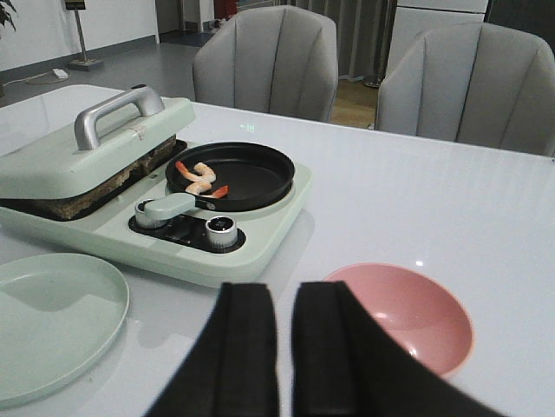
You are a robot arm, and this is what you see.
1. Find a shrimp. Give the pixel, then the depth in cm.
column 200, row 176, 55 centimeters
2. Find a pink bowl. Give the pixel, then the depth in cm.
column 408, row 317, 40 centimeters
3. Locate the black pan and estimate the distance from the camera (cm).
column 235, row 174, 59 centimeters
